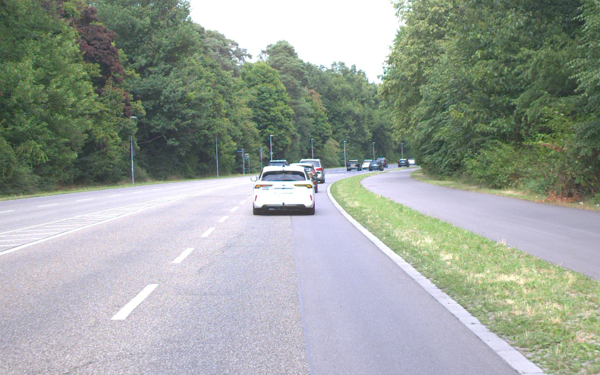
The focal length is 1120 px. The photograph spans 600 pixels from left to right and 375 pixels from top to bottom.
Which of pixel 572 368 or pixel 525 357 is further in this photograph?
pixel 525 357

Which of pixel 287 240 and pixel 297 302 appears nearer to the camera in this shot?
pixel 297 302

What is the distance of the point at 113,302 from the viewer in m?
12.0

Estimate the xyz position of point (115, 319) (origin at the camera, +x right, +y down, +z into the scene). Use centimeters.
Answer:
(-175, 125, 1065)

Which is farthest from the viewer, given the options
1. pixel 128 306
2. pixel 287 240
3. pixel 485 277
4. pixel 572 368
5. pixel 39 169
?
pixel 39 169

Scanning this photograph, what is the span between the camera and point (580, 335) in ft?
31.2

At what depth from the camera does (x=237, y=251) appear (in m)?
18.6

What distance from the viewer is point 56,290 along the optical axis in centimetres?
1325

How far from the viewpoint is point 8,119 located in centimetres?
6595

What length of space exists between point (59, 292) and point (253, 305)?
2.63m

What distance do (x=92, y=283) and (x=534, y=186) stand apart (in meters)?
28.8

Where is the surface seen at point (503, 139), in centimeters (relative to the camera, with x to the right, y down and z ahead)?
(795, -187, 4380)

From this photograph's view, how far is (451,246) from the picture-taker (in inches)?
742

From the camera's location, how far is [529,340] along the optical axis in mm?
9510

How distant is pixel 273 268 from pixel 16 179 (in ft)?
156

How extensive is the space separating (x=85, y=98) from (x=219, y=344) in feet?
200

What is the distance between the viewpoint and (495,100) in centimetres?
4910

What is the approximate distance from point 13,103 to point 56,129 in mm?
5709

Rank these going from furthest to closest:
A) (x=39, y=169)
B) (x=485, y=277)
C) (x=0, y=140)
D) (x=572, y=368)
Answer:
1. (x=39, y=169)
2. (x=0, y=140)
3. (x=485, y=277)
4. (x=572, y=368)

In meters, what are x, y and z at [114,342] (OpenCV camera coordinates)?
(-1.54, 1.28, 9.33)

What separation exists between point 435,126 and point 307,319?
60.0 meters

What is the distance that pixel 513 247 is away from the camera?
18.3m

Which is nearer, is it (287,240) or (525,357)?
(525,357)
